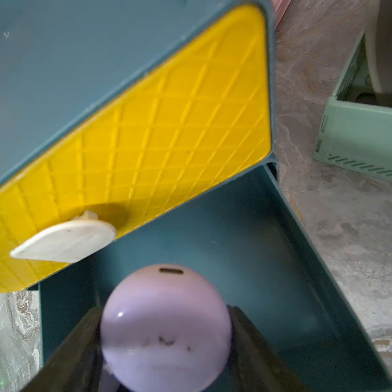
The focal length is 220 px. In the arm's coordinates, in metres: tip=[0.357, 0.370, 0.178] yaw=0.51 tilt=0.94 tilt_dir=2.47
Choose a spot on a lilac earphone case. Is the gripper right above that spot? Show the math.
Lilac earphone case: pixel (163, 325)
Spot straight below the gripper: (168, 318)
Error right in the picture: about 0.010 m (measured parallel to the ground, though from here the point appears left of the landing spot)
Error up in the picture: about 0.001 m
Picture right, in the arm's axes = (cos(yaw), sin(yaw)) = (cos(0.51), sin(0.51)) = (0.873, 0.488)
Picture up, in the arm's axes = (-sin(yaw), cos(yaw)) = (-0.488, 0.873)
Move = error right * picture right + error up * picture up = 0.010 * (0.873, 0.488) + 0.001 * (-0.488, 0.873) = (0.008, 0.006) m
Goal = tip + move = (0.357, 0.370) + (0.008, 0.006) = (0.365, 0.376) m
Distance to move = sqrt(0.008^2 + 0.006^2) = 0.010 m
Lined up (within 0.02 m)? 0.010 < 0.02, so yes
